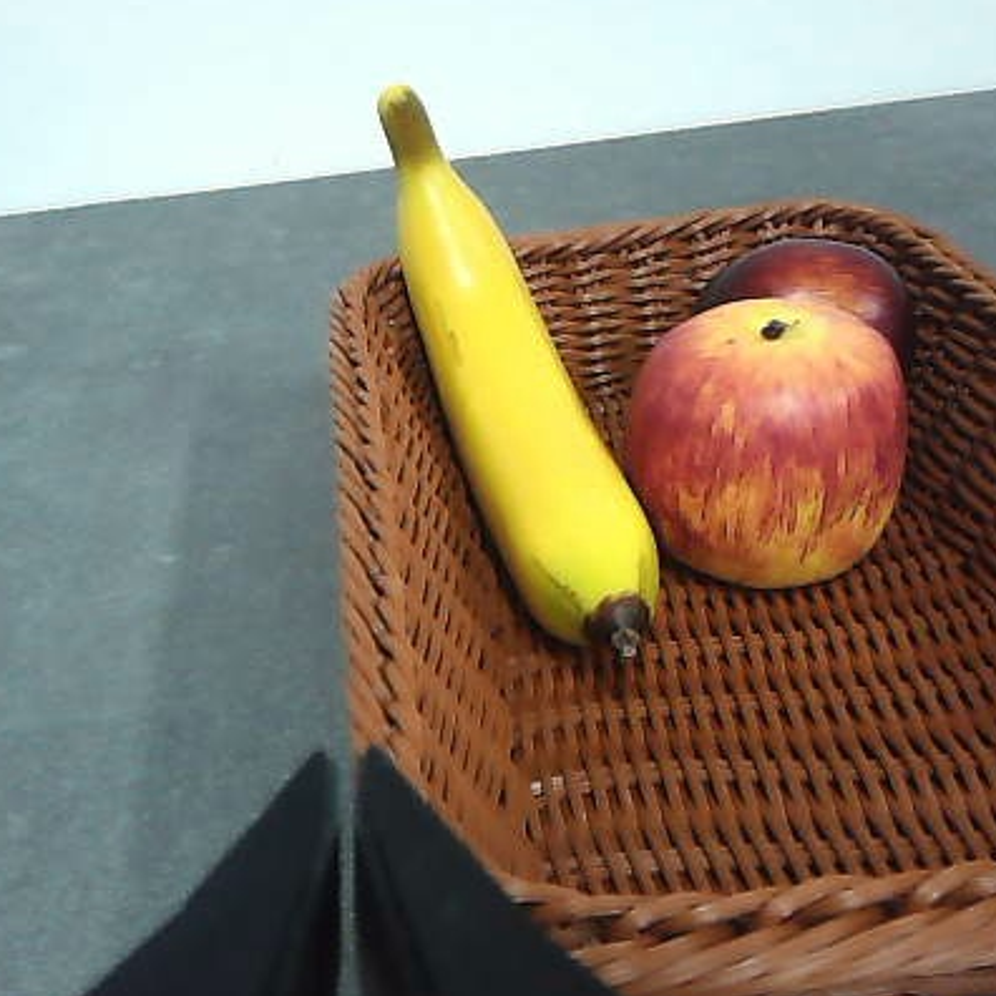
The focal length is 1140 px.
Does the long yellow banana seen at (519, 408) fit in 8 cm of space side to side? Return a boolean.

True

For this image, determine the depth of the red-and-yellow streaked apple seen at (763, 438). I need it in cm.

27.7 cm

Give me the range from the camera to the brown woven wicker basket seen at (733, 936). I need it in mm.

170 mm

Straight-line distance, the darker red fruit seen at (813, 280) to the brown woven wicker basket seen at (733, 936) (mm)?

217 mm

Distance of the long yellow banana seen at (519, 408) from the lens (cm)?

31.9 cm

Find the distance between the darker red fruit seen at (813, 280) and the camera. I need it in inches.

12.9 in

